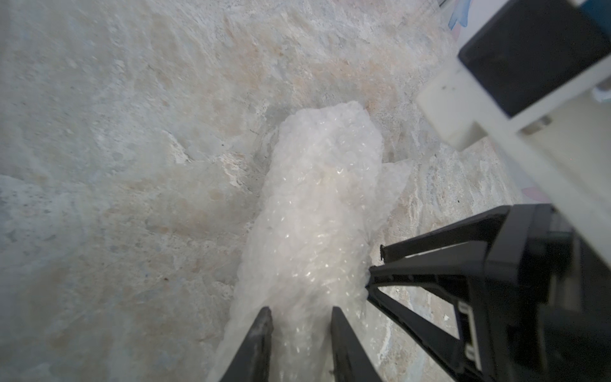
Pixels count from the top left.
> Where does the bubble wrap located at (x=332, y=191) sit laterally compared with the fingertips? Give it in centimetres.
right 1.8
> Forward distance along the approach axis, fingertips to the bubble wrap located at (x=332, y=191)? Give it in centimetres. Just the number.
5.0
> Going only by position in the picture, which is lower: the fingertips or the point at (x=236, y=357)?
the point at (x=236, y=357)
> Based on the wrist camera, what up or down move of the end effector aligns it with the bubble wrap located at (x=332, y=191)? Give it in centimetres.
up 3.3
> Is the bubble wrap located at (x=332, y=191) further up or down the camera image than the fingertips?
up
